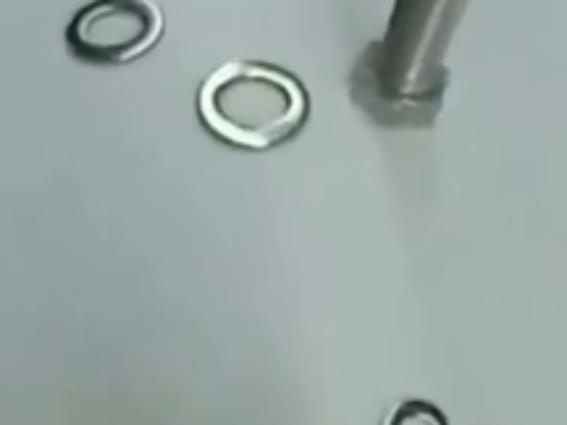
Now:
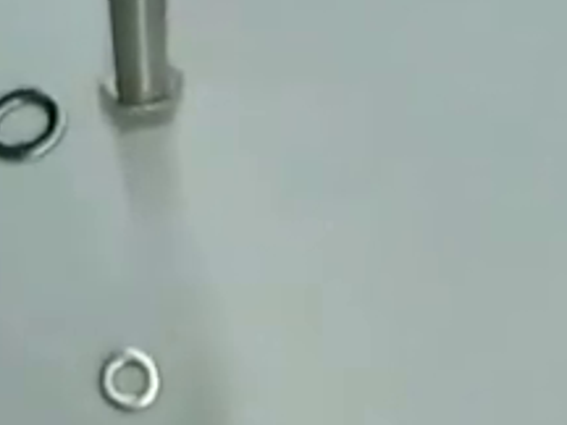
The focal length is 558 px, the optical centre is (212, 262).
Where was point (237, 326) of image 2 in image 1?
[519, 371]
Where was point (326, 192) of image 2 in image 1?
out of view
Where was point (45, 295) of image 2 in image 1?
[298, 321]
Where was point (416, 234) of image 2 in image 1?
out of view
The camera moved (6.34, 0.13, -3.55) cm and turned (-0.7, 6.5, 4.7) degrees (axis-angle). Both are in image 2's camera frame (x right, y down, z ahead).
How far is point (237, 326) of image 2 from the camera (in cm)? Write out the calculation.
In image 1: (519, 371)
Lens distortion: too large to triangulate
Depth ~ 18.2 cm
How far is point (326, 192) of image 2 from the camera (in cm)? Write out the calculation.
In image 1: out of view, so can't triangulate
Depth ~ 20.5 cm
